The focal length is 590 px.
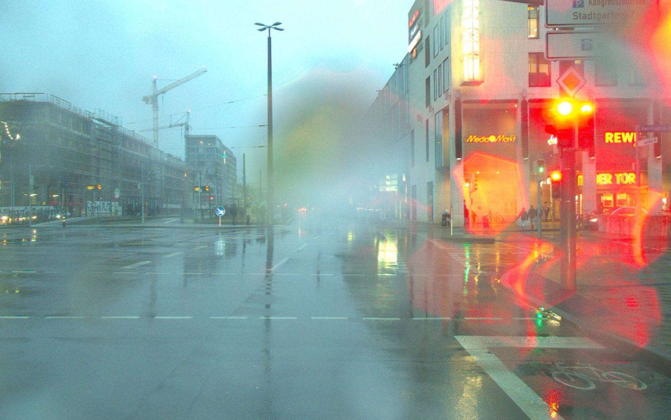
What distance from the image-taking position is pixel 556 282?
1143 cm

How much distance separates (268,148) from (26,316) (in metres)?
38.2

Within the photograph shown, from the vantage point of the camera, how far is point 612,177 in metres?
50.7

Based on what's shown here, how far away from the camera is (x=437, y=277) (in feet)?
167

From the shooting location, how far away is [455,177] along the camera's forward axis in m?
45.1

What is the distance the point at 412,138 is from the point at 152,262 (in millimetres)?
49205

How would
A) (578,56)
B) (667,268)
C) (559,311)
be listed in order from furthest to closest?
(667,268), (578,56), (559,311)

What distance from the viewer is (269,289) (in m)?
10.4

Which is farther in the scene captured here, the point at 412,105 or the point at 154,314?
the point at 412,105

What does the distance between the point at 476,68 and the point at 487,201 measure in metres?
41.7

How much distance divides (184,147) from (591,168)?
3028 cm

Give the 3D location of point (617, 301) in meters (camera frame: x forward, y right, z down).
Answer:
(9.16, 4.40, 1.36)

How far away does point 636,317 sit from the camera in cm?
793

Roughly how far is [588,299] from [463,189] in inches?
1424

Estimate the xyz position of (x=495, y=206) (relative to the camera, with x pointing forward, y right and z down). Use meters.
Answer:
(51.25, 13.98, -0.31)

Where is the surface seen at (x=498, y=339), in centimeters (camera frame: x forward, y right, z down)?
(682, 189, 142)

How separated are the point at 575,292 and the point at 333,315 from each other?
15.4 feet

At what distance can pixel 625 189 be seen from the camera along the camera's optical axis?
5043 cm

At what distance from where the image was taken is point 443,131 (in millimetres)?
48399

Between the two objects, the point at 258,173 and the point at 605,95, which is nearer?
the point at 258,173

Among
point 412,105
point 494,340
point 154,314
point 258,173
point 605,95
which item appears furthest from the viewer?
point 412,105

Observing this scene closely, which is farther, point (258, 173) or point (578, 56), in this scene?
point (258, 173)

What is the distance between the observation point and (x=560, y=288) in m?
10.5
